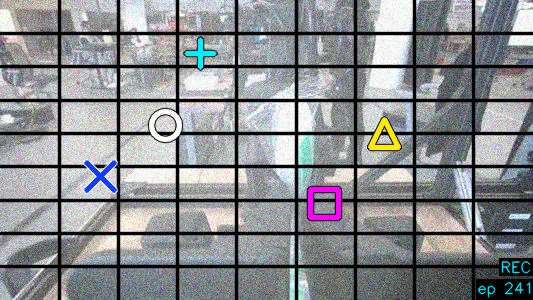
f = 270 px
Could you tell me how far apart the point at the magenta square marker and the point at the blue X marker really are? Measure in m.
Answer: 3.09 meters
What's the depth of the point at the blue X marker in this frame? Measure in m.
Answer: 2.66 meters
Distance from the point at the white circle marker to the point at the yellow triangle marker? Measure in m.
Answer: 3.02 meters
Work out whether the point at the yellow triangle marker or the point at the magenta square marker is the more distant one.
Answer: The point at the yellow triangle marker
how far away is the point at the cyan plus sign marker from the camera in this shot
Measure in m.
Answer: 5.37 meters
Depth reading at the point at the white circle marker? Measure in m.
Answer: 3.97 meters
